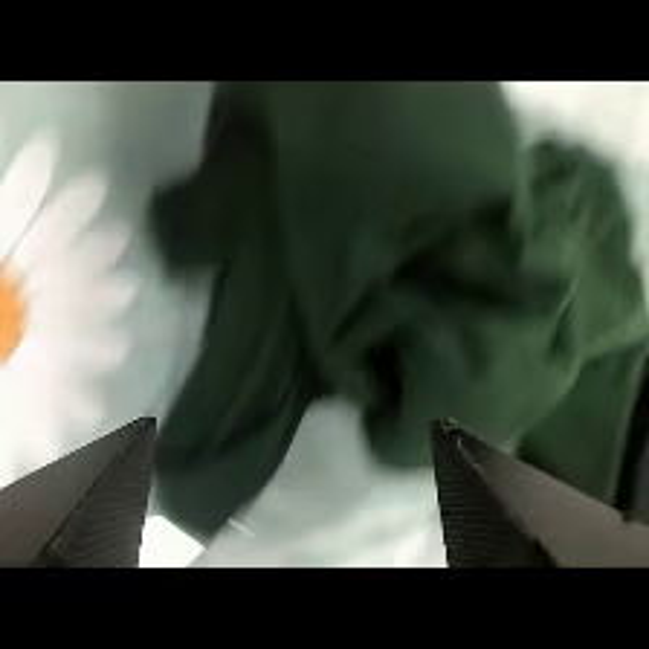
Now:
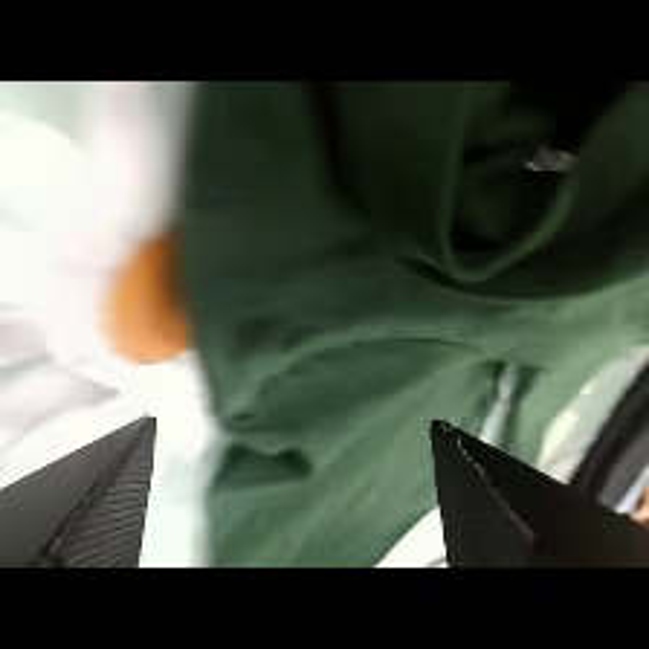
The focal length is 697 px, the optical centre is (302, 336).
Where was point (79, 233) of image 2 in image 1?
out of view
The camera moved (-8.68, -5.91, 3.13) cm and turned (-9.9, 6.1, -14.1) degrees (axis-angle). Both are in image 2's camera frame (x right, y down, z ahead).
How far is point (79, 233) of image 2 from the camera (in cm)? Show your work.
Match in image 1: out of view, so can't triangulate
Estimated depth ≈ 14.2 cm
